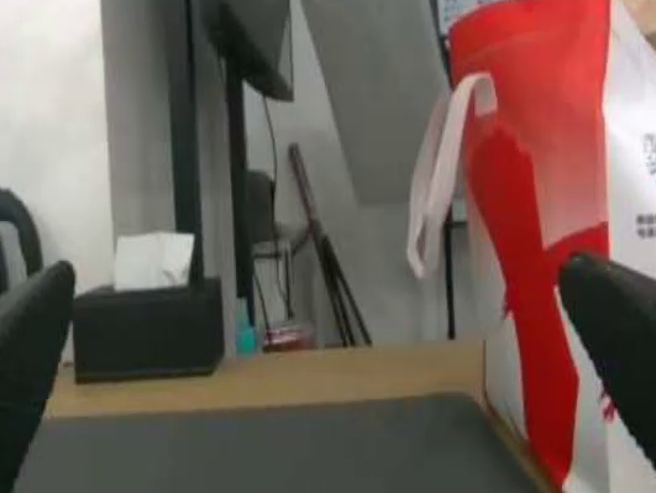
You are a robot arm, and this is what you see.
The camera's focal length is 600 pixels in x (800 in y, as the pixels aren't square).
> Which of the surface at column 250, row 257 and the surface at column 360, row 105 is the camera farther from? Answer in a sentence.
The surface at column 360, row 105 is the farther one.
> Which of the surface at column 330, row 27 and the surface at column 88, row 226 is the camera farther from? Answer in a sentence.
The surface at column 330, row 27 is the farther one.
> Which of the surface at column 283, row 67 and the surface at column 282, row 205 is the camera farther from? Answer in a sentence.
The surface at column 282, row 205 is the farther one.
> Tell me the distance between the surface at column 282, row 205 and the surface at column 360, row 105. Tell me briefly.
Roughly 1.20 m.
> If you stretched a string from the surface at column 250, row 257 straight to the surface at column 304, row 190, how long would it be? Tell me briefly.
Just about 1.31 m.
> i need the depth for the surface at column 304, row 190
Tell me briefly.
Around 2.93 m.
